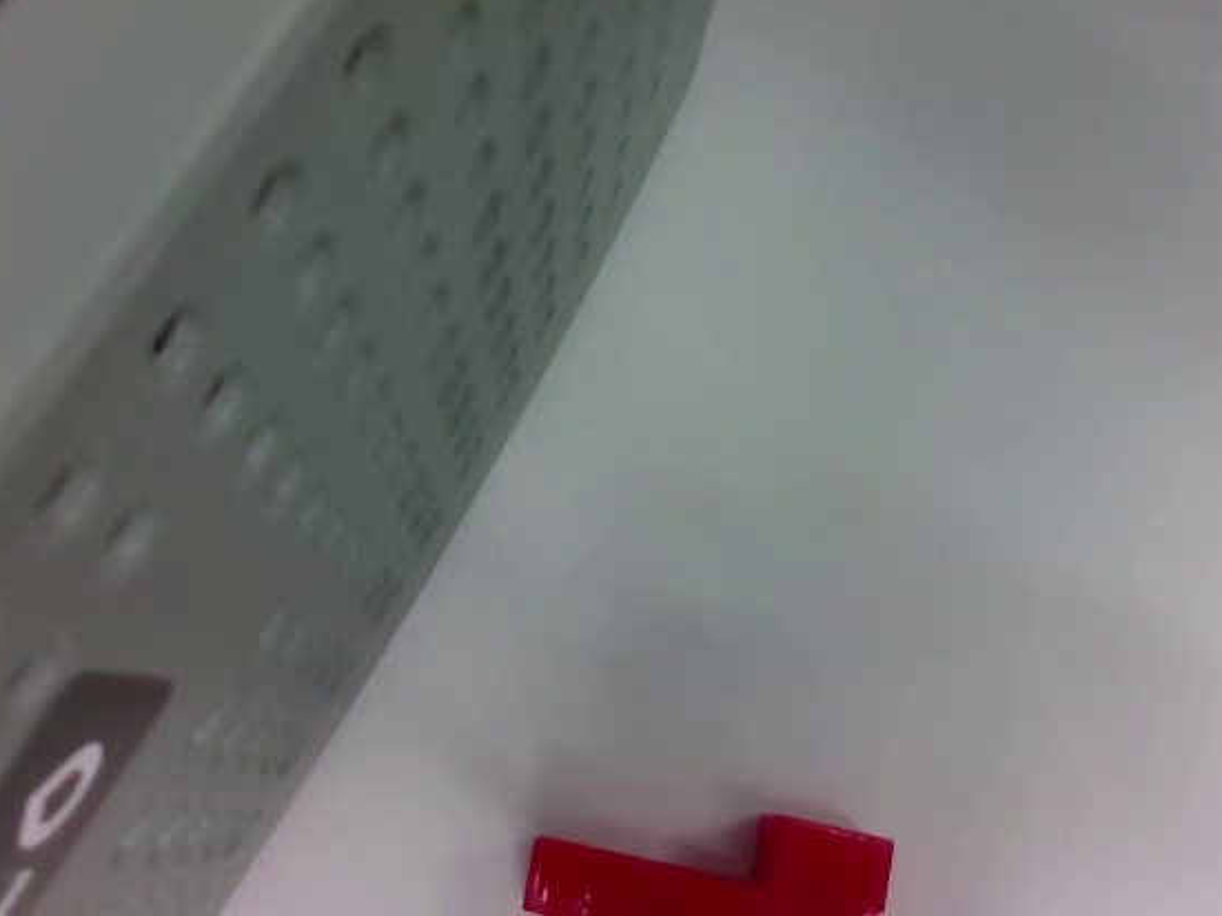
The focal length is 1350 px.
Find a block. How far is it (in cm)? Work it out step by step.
Location: (710, 879)
Endpoints: (528, 864), (890, 864)
Apparent span = 890 - 528 = 362 px
Real span ≈ 4.7 cm
Depth = focal length × real span / apparent span = 1350 × 4.7 / 362 = 17.5 cm
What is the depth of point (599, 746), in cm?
19.4
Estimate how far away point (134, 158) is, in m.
0.050
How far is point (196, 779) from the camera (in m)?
0.125
